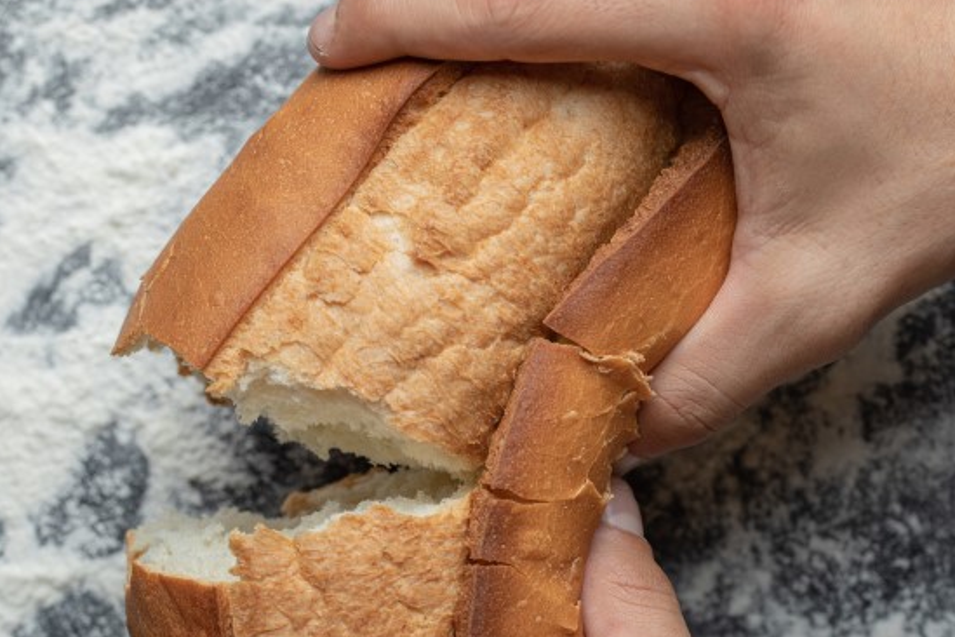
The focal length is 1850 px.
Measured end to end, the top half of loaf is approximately 5 inches.
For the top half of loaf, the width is 3 inches.
